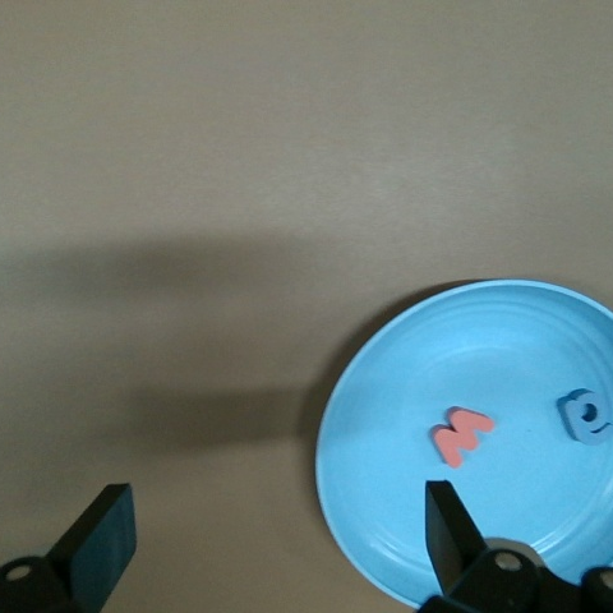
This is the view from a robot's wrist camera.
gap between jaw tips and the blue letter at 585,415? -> approx. 210 mm
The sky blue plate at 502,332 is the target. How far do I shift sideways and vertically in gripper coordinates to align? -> 118 mm to the right / 33 mm up
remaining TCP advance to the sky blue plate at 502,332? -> approx. 116 mm
